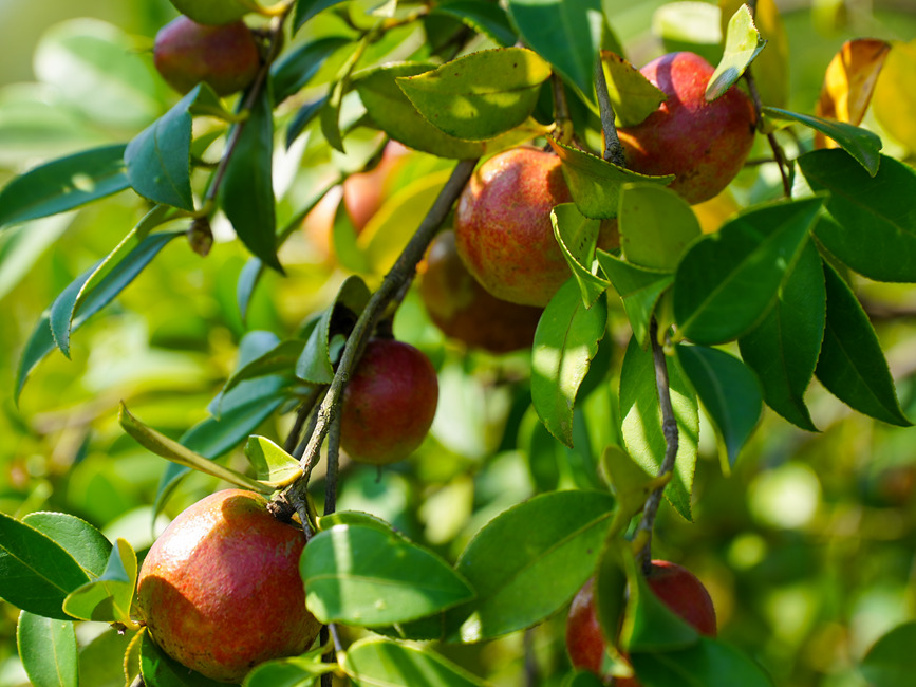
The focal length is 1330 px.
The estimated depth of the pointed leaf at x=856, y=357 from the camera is 32 cm.
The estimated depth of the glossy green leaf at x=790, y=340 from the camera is 31 cm.
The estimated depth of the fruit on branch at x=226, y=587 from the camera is 28 cm.
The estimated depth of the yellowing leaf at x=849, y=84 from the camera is 36 cm.
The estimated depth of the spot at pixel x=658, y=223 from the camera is 27 cm.
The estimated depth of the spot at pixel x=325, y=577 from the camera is 27 cm.
